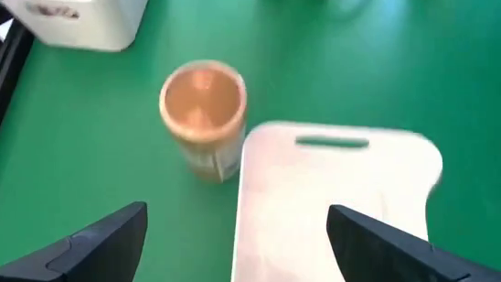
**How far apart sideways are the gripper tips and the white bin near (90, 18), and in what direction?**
Left 14 centimetres

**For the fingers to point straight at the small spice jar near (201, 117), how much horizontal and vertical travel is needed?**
Left 2 centimetres, up 1 centimetre

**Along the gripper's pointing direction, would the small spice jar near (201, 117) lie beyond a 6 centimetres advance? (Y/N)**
Y

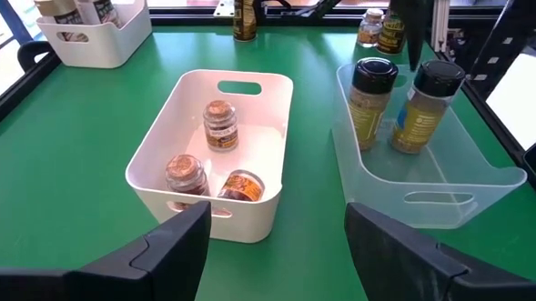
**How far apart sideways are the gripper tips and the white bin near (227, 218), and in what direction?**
Left 3 centimetres

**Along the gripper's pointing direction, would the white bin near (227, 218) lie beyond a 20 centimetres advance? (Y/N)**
N

